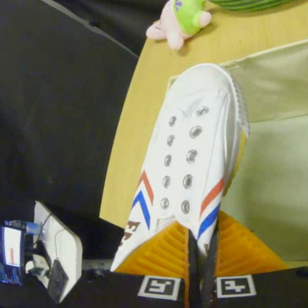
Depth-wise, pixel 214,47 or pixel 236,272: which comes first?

pixel 236,272

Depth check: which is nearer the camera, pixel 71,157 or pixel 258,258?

pixel 258,258

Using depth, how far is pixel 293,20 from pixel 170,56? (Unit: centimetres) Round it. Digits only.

37

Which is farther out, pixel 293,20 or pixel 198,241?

pixel 293,20

